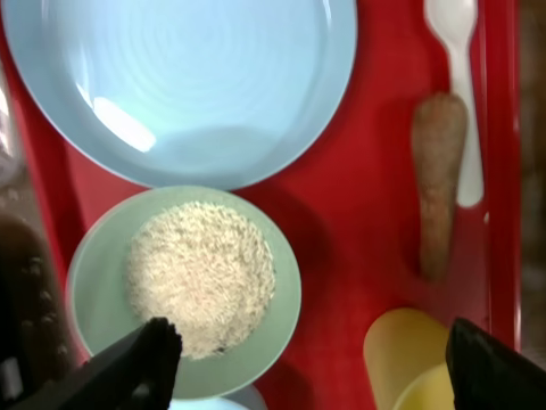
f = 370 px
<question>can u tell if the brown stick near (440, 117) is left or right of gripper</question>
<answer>right</answer>
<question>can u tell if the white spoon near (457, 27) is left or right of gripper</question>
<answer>right</answer>
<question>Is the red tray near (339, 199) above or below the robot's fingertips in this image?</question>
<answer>above</answer>
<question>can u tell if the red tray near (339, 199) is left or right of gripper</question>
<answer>right</answer>
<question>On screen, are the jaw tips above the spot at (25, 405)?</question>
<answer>yes</answer>
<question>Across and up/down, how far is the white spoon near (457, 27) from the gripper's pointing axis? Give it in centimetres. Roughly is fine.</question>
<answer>right 9 cm, up 7 cm</answer>
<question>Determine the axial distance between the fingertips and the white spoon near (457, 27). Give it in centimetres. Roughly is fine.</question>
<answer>18 cm</answer>
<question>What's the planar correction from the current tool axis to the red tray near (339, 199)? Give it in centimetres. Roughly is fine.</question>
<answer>right 2 cm, down 3 cm</answer>
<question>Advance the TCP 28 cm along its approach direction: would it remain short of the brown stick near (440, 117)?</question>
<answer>no</answer>
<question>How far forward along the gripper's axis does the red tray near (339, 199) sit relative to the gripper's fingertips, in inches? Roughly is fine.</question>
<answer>6 in</answer>
